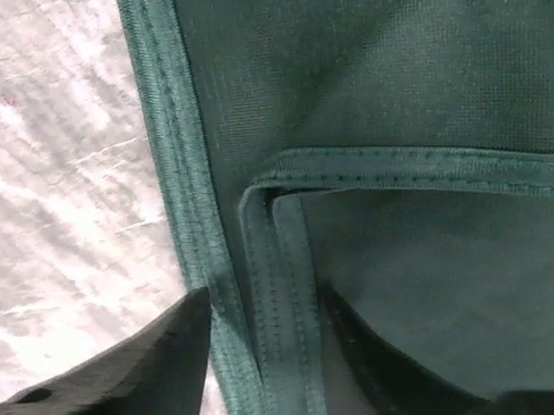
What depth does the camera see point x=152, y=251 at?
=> 154 millimeters
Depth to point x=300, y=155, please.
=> 122 millimeters
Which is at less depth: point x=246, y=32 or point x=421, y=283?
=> Point x=246, y=32
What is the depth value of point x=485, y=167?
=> 112 millimeters
